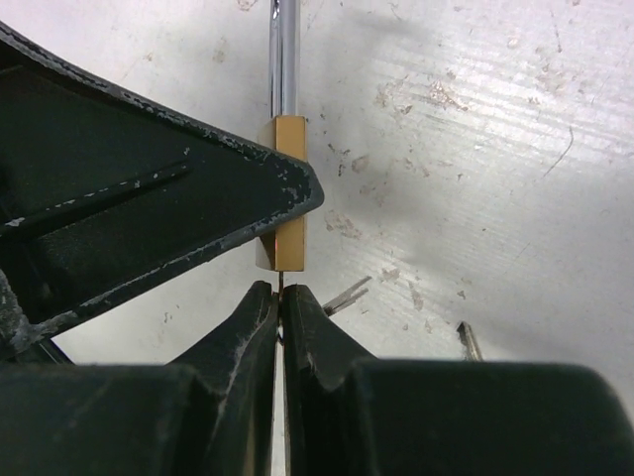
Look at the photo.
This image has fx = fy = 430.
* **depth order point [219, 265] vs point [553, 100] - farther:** point [219, 265]
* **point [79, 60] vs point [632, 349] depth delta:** 151 millimetres
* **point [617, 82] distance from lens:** 160 millimetres
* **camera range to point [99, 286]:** 98 millimetres
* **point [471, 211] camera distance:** 189 millimetres
